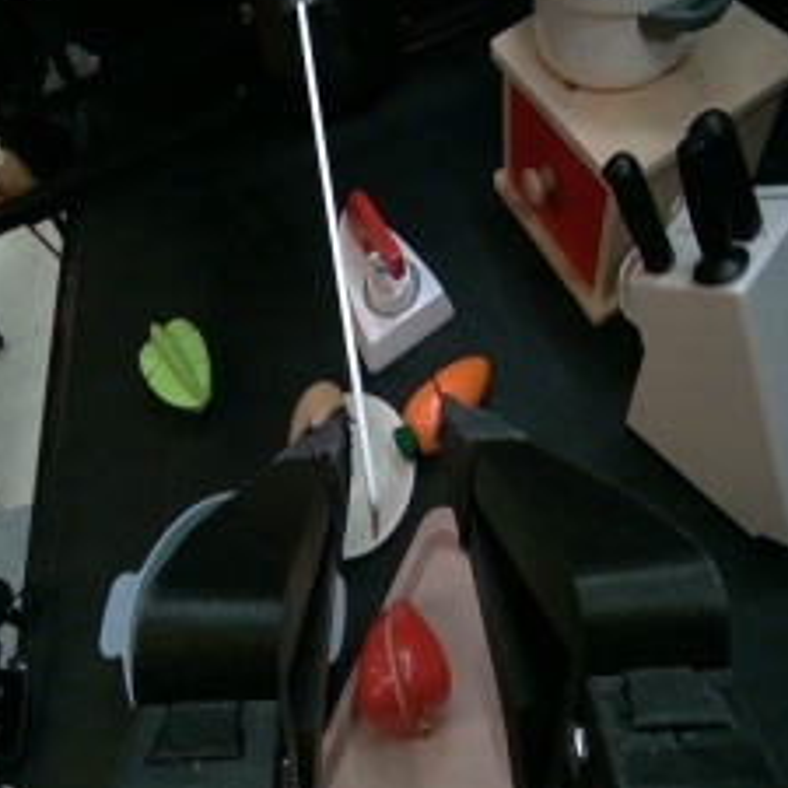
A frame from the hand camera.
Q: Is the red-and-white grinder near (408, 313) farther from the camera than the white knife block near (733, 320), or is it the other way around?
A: The farther one is the red-and-white grinder.
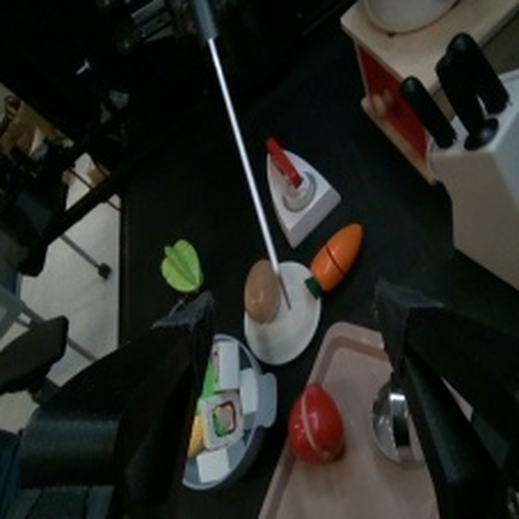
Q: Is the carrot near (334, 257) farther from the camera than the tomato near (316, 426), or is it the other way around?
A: The farther one is the carrot.
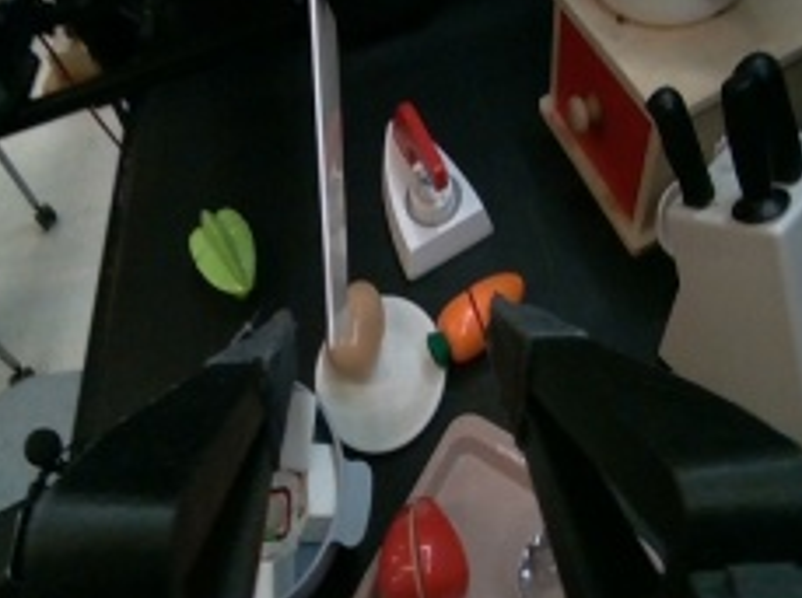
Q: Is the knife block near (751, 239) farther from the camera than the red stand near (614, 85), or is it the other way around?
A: The farther one is the red stand.
